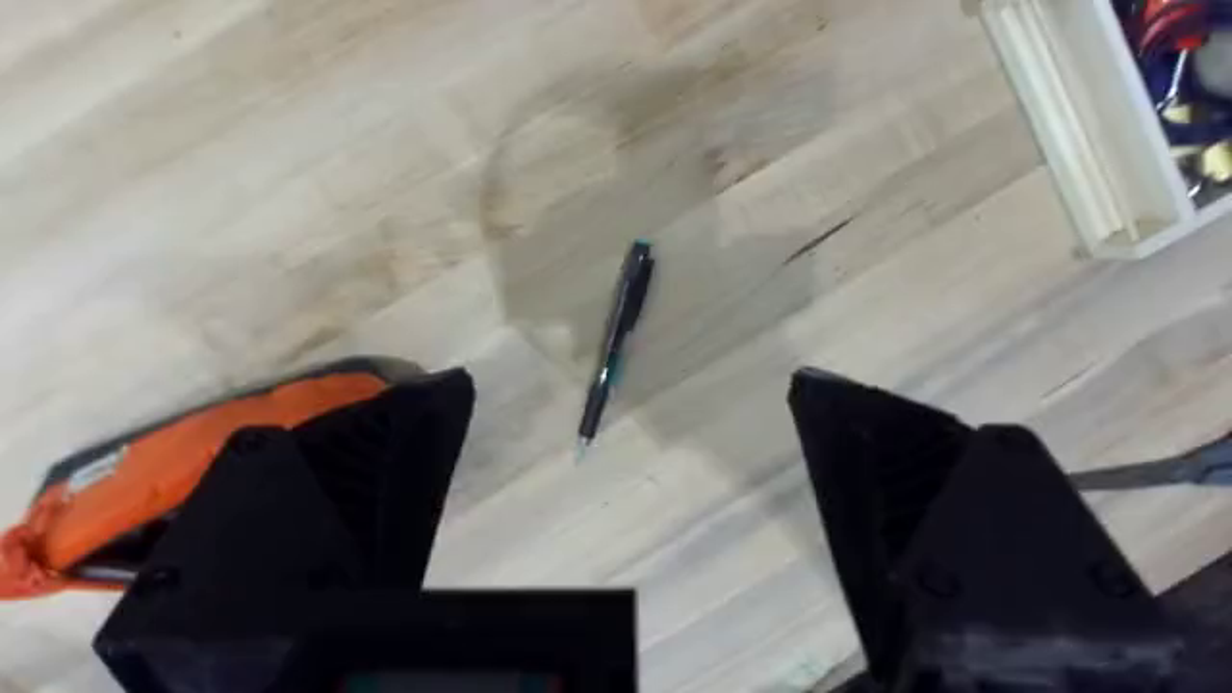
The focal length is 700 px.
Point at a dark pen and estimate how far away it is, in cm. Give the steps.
Location: (640, 262)
Opposite edges: (588, 448), (645, 241)
Size in the image = √((645 - 588)² + (448 - 241)²) = 215 px
True size ≈ 13.5 cm
Depth = focal length · true size / size in the image = 700 · 13.5 / 215 = 44.0 cm
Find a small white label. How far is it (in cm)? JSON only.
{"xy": [101, 468], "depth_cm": 38.8}
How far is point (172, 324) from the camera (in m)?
0.425
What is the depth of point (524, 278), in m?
0.438
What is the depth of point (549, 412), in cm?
45.0
